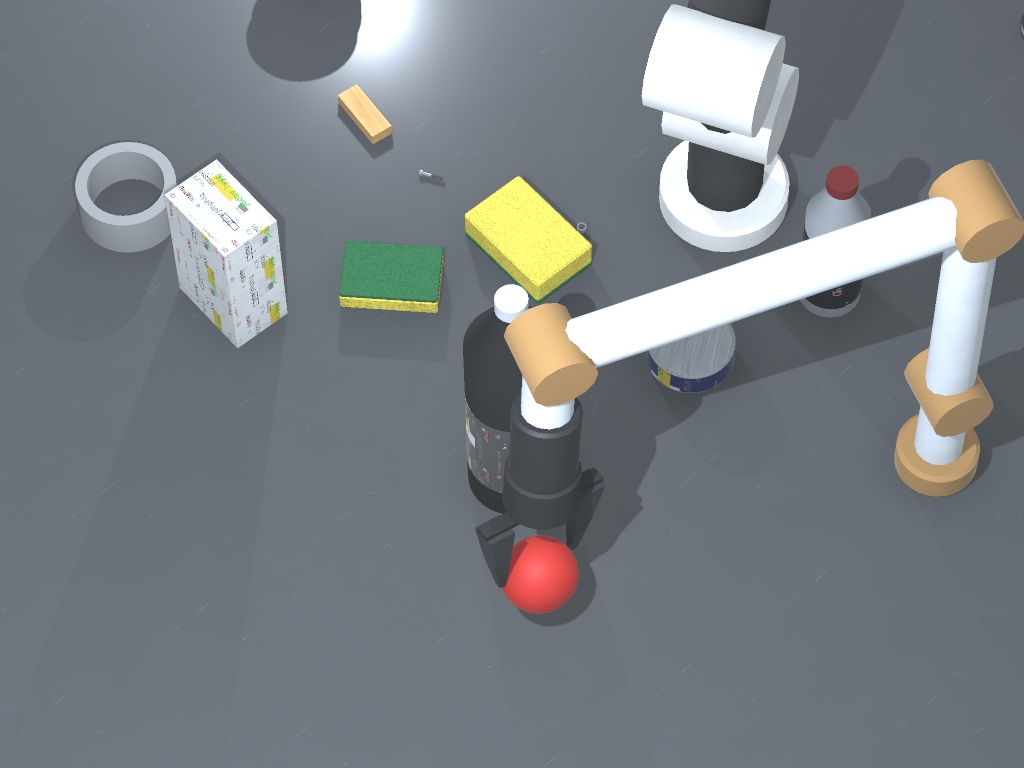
How far into the scene is the box at (227, 253), counting from the camera? Tell me briefly.

Roughly 336 centimeters from the viewpoint.

what is distance of the sponge at (528, 239) to the camera
Tell me briefly.

352 centimeters from the camera.

Could you work out the distance between the box at (227, 253) and the sponge at (528, 239)? Tell me briefly.

About 32 centimeters.

How far back from the lens is the spot at pixel (571, 200)? Tell me briefly.

Maybe 359 centimeters.

What distance separates the block at (364, 114) from the camera? Tell me briefly.

The camera is 363 centimeters from the block at (364, 114).

Find the distance between the spot at pixel (148, 163) and the camera. Tell me briefly.

357 centimeters, roughly.

Say the depth of the spot at pixel (280, 54). Tell me briefly.

The spot at pixel (280, 54) sits about 368 centimeters away.

Distance of the spot at pixel (112, 235) from the lens? Tell me briefly.

The spot at pixel (112, 235) sits about 354 centimeters away.

